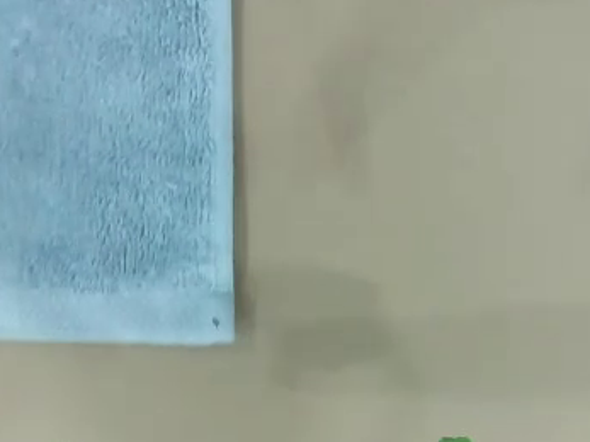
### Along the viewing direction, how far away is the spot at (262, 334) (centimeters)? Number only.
19.6

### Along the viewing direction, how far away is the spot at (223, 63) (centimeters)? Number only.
17.5

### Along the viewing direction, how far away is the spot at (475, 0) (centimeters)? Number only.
17.2

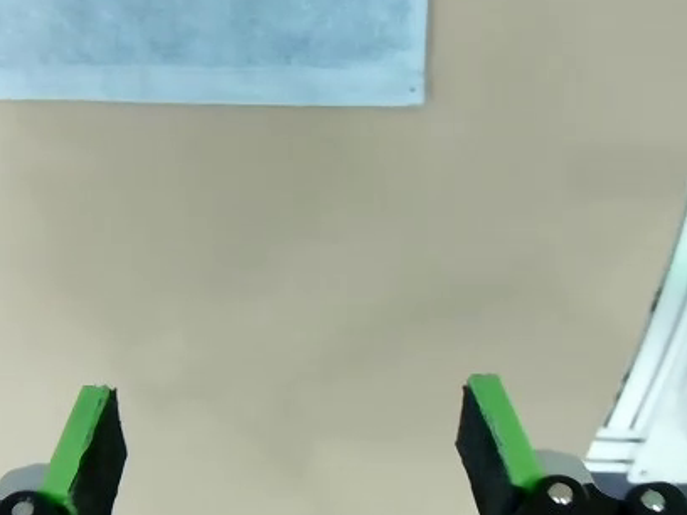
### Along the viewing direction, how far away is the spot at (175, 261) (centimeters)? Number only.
34.3

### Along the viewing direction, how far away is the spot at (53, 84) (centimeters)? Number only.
29.9

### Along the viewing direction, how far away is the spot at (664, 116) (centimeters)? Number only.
27.9

